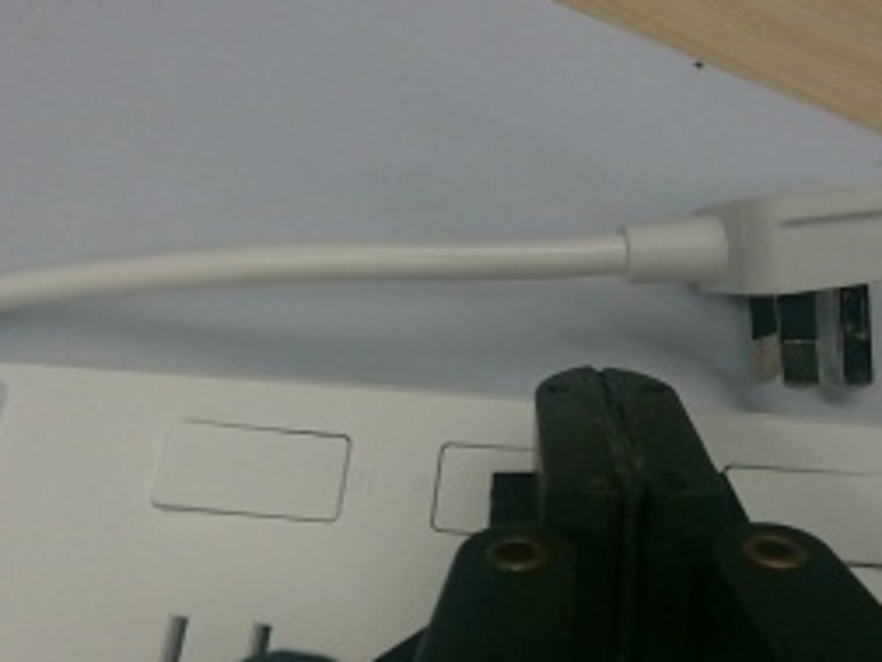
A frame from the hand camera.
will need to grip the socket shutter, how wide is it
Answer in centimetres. Probably around 1.4 cm.
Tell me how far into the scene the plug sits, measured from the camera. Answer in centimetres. I'd say 12.1 cm.
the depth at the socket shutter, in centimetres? That's 12.0 cm.
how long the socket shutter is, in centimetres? Around 3.0 cm long.
